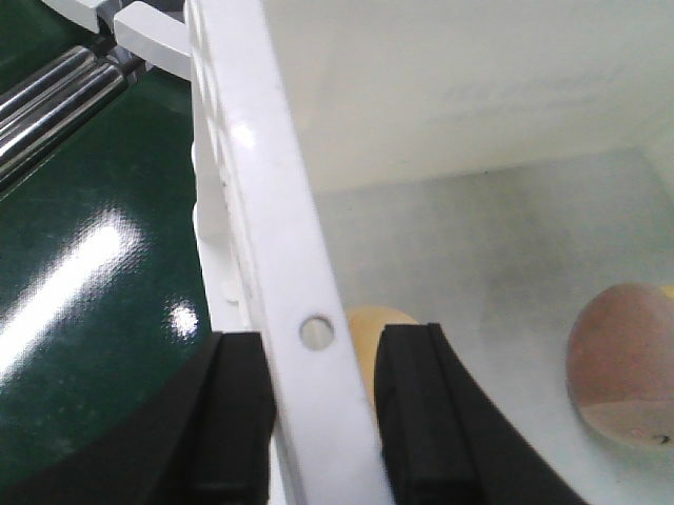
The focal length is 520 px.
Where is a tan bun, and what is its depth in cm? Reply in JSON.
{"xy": [621, 341], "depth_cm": 29.6}
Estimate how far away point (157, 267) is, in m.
0.39
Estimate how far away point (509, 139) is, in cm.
35.6
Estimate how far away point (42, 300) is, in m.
0.36
